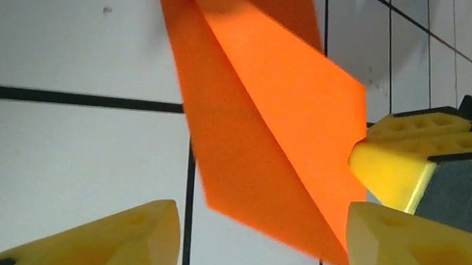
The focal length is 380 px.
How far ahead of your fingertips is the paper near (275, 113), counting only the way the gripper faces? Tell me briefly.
Roughly 8.7 cm ahead of the tips.
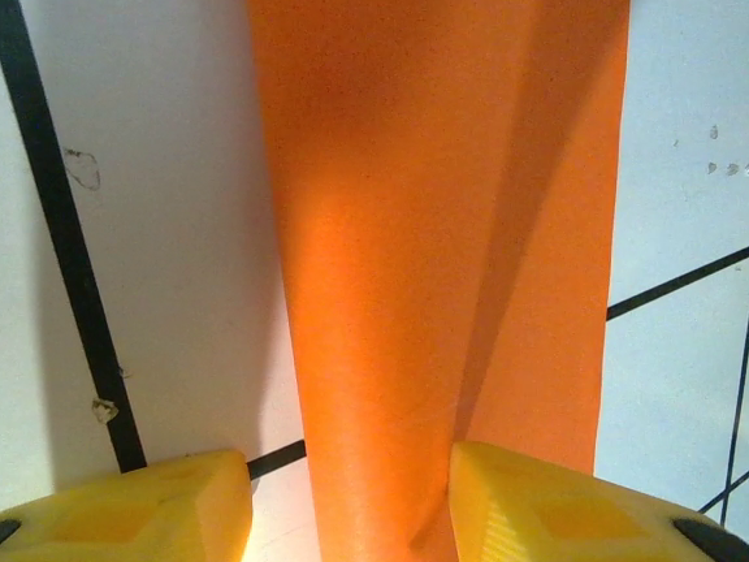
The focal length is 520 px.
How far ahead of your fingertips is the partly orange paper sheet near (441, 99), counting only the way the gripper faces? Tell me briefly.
Roughly 2.4 cm ahead of the tips.
